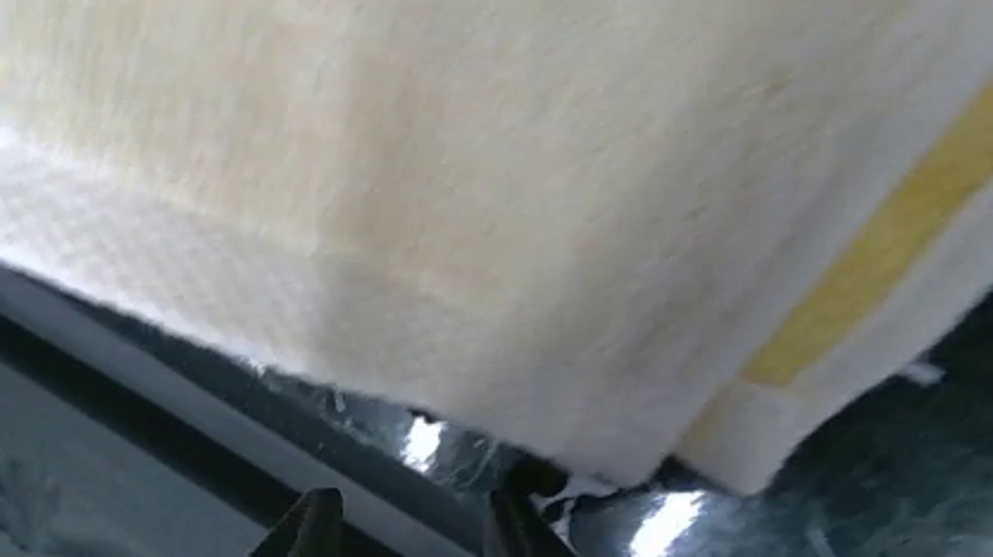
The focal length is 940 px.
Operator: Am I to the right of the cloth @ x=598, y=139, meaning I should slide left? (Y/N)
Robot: N
